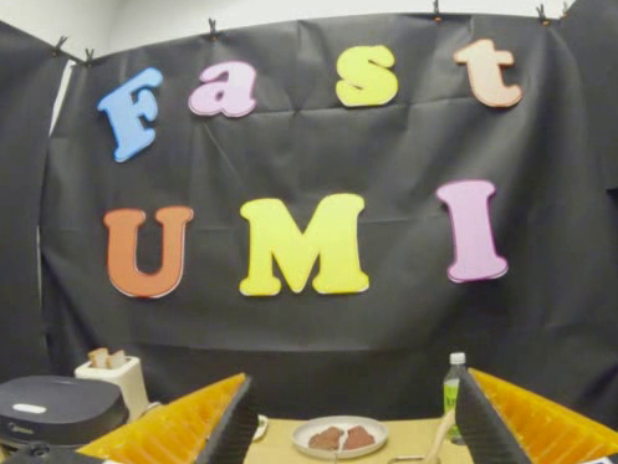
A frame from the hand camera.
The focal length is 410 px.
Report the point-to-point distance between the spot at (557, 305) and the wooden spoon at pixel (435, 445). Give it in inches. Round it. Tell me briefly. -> distance from the spot at (557, 305) to the wooden spoon at pixel (435, 445) is roughly 28 inches
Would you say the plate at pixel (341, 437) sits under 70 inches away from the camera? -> yes
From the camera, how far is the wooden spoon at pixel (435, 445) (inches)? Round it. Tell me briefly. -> The wooden spoon at pixel (435, 445) lies at roughly 19 inches from the camera.
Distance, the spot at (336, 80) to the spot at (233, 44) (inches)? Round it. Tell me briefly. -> distance from the spot at (336, 80) to the spot at (233, 44) is roughly 17 inches
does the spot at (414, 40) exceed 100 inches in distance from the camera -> no
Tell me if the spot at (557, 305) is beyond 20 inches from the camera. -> yes
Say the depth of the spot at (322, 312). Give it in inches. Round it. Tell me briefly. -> The spot at (322, 312) sits 42 inches from the camera.
